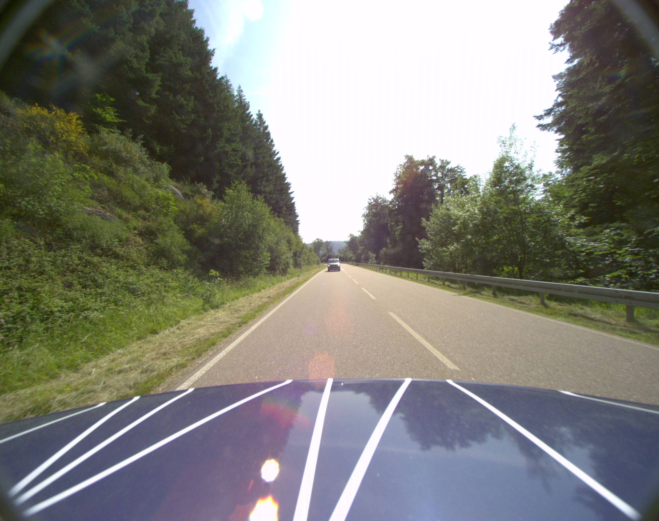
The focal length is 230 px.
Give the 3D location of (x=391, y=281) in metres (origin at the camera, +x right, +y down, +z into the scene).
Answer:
(4.47, 1.37, 17.03)

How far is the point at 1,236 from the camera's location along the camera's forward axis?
5429 millimetres

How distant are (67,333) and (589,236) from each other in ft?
72.9

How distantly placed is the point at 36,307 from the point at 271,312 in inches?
212

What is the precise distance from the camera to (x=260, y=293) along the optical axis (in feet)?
42.3

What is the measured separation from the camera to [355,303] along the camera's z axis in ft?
29.5

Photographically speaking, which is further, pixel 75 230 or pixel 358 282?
pixel 358 282

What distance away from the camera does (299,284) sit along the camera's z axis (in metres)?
16.4

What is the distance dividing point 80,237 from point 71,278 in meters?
1.75

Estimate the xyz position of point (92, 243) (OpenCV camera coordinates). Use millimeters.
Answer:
(-8506, -718, 8271)

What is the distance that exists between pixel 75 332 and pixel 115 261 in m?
4.72

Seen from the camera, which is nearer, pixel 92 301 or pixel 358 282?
pixel 92 301

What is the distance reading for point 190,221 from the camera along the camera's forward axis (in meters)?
15.3

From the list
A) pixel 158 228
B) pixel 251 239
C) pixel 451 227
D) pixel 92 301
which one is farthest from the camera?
pixel 451 227

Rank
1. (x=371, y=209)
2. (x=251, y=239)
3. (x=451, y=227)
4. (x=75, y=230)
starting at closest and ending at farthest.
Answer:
(x=75, y=230) → (x=251, y=239) → (x=451, y=227) → (x=371, y=209)

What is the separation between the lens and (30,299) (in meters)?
5.26

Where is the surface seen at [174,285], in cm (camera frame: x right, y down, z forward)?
(-621, 90, 917)

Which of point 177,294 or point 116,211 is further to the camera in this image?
point 116,211

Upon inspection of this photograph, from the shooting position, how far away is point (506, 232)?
12.7 metres

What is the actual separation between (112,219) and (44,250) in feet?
11.4

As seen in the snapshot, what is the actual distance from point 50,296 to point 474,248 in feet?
59.1

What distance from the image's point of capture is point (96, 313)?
589 cm

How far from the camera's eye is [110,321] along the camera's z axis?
19.5 ft
